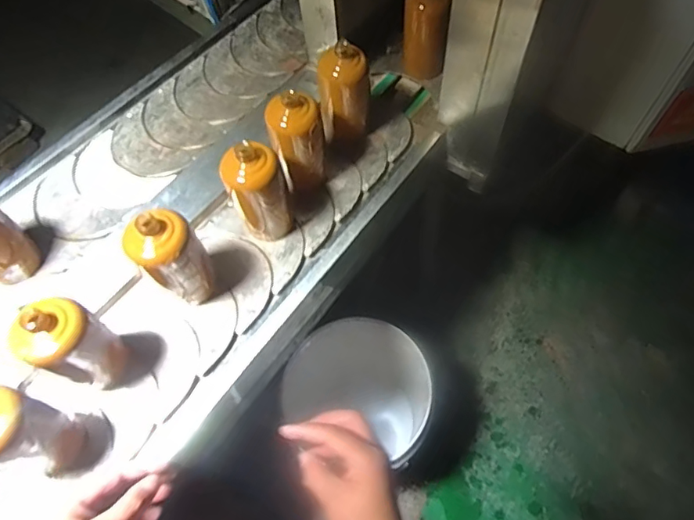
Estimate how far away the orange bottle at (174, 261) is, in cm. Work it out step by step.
Endpoints: (130, 220), (214, 294)
Real span: about 15.2 cm
Span in the image = sqrt((214 - 130)^2 + (294 - 220)^2) = 112 px
Focal length: about 520 px
Depth = focal length * real span / span in the image = 520 * 15.2 / 112 = 70.6 cm
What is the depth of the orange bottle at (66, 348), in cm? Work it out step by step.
Endpoints: (12, 321), (127, 359)
Real span: about 15.0 cm
Span in the image = sqrt((127 - 12)^2 + (359 - 321)^2) = 121 px
Depth = focal length * real span / span in the image = 520 * 15.0 / 121 = 64.5 cm
